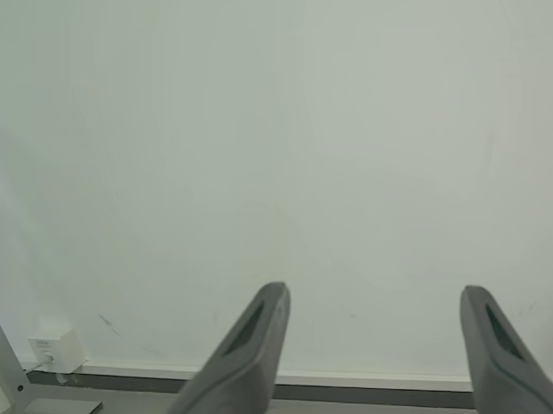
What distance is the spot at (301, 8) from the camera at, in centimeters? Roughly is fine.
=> about 64 cm
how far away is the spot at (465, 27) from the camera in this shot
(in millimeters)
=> about 556 mm
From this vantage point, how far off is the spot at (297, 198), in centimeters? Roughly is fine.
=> about 73 cm
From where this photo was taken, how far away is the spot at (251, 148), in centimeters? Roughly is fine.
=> about 74 cm
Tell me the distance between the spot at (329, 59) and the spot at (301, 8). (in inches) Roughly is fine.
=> about 3 in
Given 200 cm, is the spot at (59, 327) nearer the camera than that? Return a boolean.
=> true
